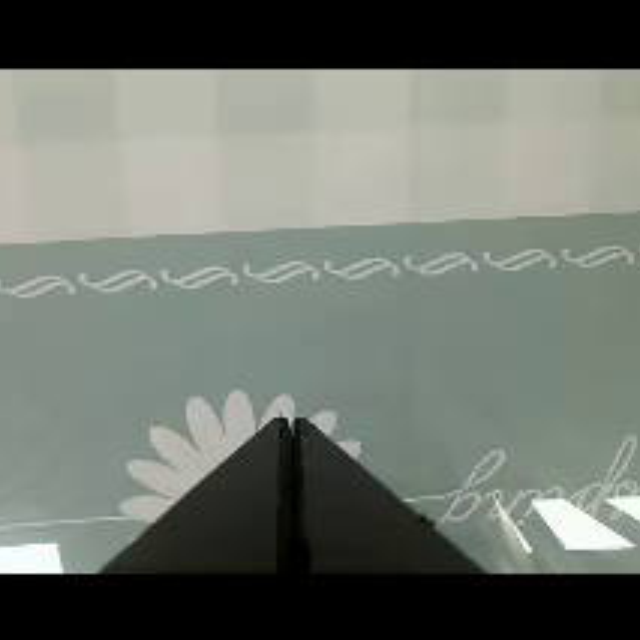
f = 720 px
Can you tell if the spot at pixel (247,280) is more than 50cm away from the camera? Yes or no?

no

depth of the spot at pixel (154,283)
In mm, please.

311mm

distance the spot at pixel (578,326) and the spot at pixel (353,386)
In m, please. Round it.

0.11m

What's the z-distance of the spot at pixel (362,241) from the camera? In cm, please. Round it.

31cm

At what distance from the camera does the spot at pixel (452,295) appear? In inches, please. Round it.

13in

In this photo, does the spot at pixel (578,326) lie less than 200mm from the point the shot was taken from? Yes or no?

no

